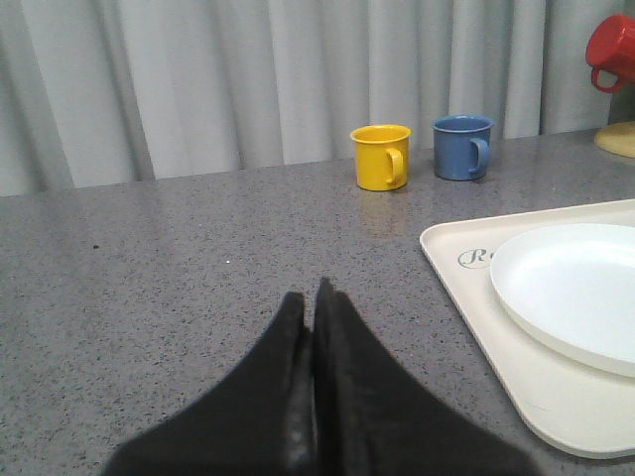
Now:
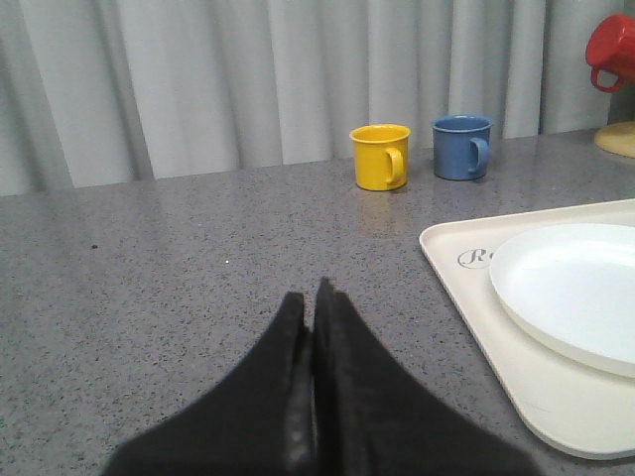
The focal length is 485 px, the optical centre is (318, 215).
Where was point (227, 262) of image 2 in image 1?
[228, 262]
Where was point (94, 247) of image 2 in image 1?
[95, 247]
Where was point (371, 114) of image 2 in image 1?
[372, 114]
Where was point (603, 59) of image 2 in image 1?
[603, 59]
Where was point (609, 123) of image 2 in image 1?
[609, 123]
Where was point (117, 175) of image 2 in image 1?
[118, 175]
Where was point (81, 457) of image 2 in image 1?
[83, 456]
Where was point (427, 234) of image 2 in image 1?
[427, 234]
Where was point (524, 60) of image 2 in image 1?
[524, 61]
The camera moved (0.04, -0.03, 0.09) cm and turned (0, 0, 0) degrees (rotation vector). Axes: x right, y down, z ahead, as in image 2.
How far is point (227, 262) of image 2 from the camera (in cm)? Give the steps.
Match in image 1: (228, 262)
Lens distortion: small
With the camera's turn undone = (228, 262) rotated by (0, 0, 0) degrees = (228, 262)
Disparity in x = 228 − 227 = 1 px, too small to triangulate
Estimated depth ≈ 48.1 cm
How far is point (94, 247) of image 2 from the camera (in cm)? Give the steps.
Match in image 1: (95, 247)
Lens distortion: small
With the camera's turn undone = (95, 247) rotated by (0, 0, 0) degrees = (95, 247)
Disparity in x = 95 − 94 = 1 px, too small to triangulate
Estimated depth ≈ 54.1 cm
